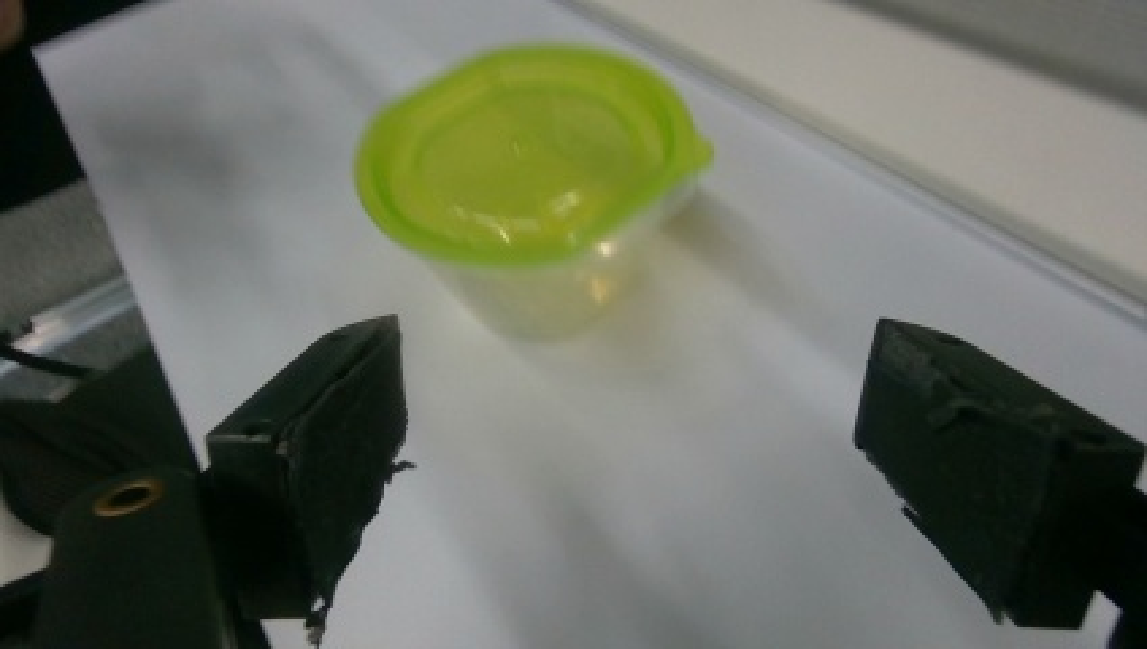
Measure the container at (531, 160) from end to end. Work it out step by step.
Actual size ≈ 9.9 cm
Edge pixels: (438, 78), (639, 260)
Size in pixels = √((639 - 438)² + (260 - 78)²) = 271 px
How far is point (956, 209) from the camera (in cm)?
22.0
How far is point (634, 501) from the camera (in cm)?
17.6
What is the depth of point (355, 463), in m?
0.08
